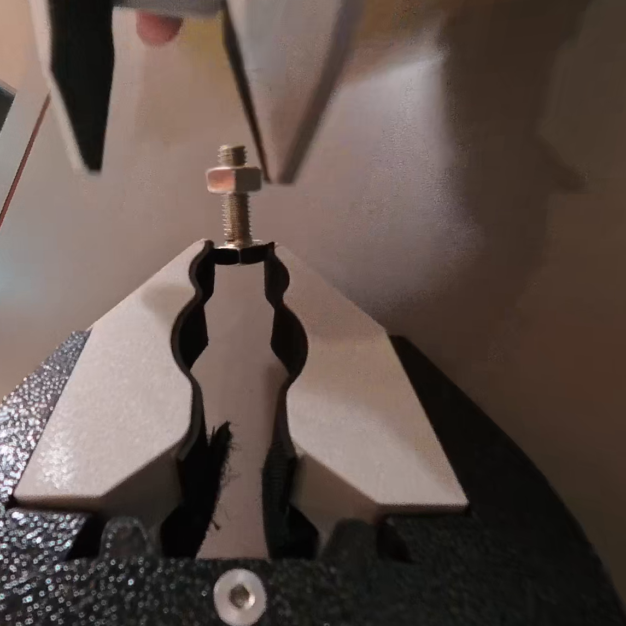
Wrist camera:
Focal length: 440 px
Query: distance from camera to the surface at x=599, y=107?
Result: Approx. 0.123 metres.
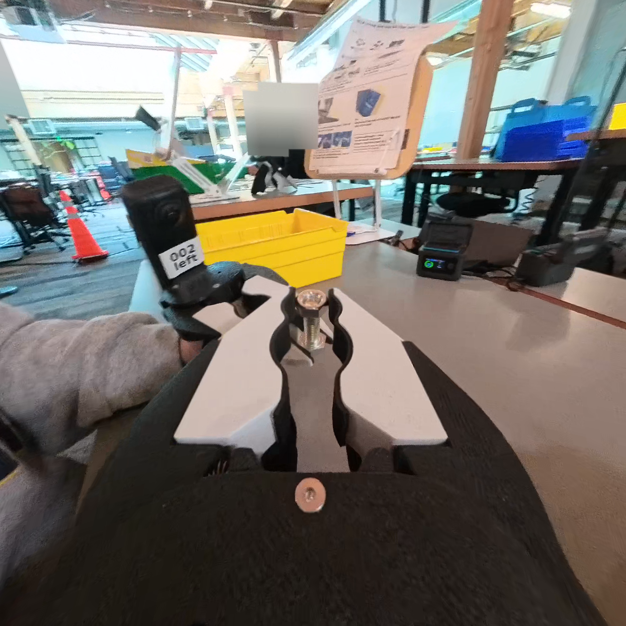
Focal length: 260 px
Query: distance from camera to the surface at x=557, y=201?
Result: Approx. 1.591 metres.
